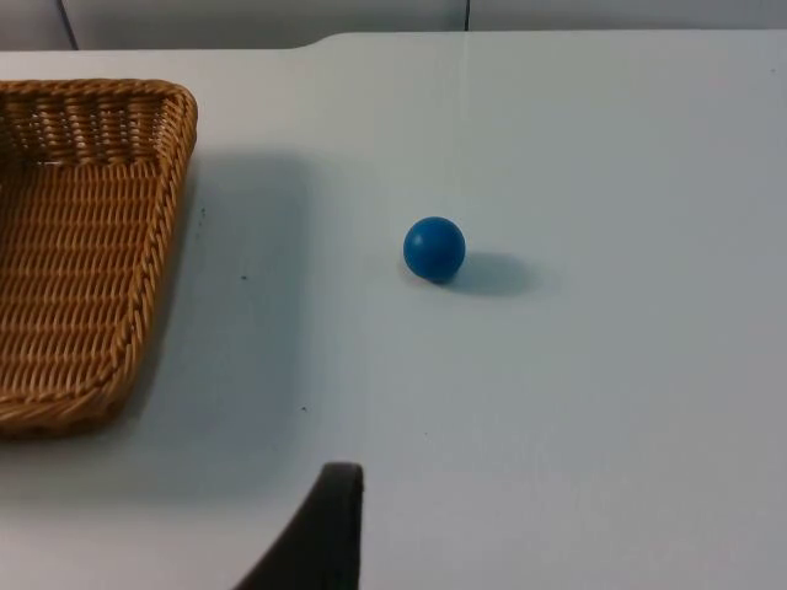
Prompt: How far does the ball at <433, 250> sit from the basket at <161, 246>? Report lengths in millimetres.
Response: 175mm.

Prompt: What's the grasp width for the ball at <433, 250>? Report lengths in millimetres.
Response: 43mm.

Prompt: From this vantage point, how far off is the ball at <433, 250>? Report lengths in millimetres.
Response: 493mm.

